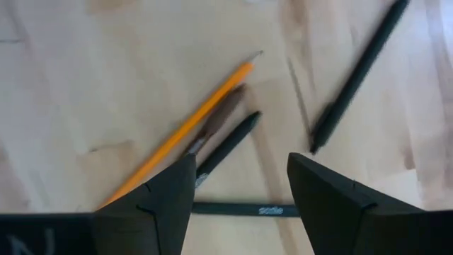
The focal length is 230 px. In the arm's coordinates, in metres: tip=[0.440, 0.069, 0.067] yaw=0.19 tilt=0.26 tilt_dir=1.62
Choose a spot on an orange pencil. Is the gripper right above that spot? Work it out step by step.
Orange pencil: at (243, 71)
Where the gripper would land: (234, 141)
Error right in the picture ≈ 0.005 m
Error up in the picture ≈ 0.054 m
Picture right, in the arm's axes = (cos(yaw), sin(yaw)) = (cos(0.19), sin(0.19)) = (0.982, 0.189)
Picture up, in the arm's axes = (-sin(yaw), cos(yaw)) = (-0.189, 0.982)
Move = error right × picture right + error up × picture up = 0.005 × (0.982, 0.189) + 0.054 × (-0.189, 0.982) = (-0.005, 0.054) m
Target = tip + move = (0.440, 0.069) + (-0.005, 0.054) = (0.435, 0.123) m
Length of the move = √((-0.005)² + 0.054²) = 0.054 m
Lined up (within 0.02 m)? 0.054 ≥ 0.02, so no
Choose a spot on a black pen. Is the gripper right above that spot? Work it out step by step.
Black pen: at (335, 108)
Where the gripper would land: (234, 141)
Error right in the picture ≈ 0.082 m
Error up in the picture ≈ 0.026 m
Picture right, in the arm's axes = (cos(yaw), sin(yaw)) = (cos(0.19), sin(0.19)) = (0.982, 0.189)
Picture up, in the arm's axes = (-sin(yaw), cos(yaw)) = (-0.189, 0.982)
Move = error right × picture right + error up × picture up = 0.082 × (0.982, 0.189) + 0.026 × (-0.189, 0.982) = (0.076, 0.041) m
Target = tip + move = (0.440, 0.069) + (0.076, 0.041) = (0.516, 0.110) m
Length of the move = √(0.076² + 0.041²) = 0.086 m
Lined up (within 0.02 m)? 0.086 ≥ 0.02, so no
